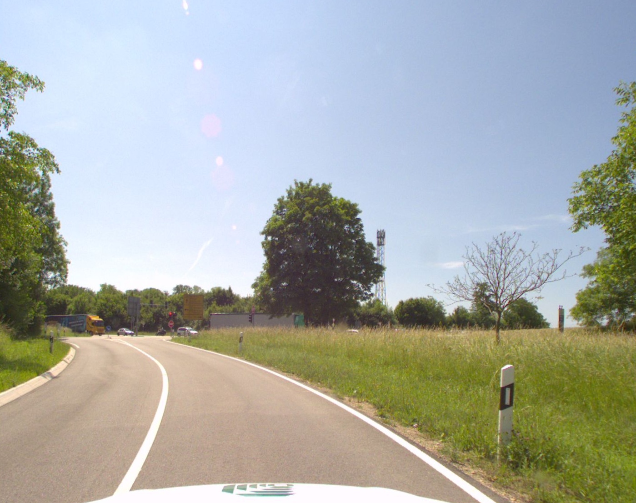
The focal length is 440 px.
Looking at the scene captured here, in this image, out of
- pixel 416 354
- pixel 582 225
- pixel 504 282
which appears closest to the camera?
pixel 416 354

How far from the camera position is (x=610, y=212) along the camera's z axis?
14929mm

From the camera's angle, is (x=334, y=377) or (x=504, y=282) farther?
(x=504, y=282)

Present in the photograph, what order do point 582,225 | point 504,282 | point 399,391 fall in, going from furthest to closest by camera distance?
point 504,282, point 582,225, point 399,391

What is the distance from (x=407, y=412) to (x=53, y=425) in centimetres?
552

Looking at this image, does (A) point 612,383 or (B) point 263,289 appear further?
(B) point 263,289

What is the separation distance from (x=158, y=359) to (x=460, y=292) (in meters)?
13.6

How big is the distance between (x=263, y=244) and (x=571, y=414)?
125ft

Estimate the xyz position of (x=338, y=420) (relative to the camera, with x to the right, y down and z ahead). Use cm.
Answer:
(27, 243, 625)

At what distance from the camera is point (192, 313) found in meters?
41.9

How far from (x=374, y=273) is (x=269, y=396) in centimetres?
3547

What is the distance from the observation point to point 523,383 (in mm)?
9099

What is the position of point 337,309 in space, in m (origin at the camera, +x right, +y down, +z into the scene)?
(1.48, 5.11, 39.42)

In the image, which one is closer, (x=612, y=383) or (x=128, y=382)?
(x=612, y=383)

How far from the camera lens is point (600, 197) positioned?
49.9ft

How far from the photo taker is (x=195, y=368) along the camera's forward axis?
13.3 m

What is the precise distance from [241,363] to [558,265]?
12.1m

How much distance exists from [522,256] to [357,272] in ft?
76.4

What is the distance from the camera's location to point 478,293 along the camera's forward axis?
2025 cm

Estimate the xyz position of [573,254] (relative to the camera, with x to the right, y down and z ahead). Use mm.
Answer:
(9187, 244, 18060)

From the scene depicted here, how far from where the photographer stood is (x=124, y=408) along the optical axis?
7.14m

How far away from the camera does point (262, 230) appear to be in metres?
40.8

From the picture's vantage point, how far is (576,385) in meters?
8.04
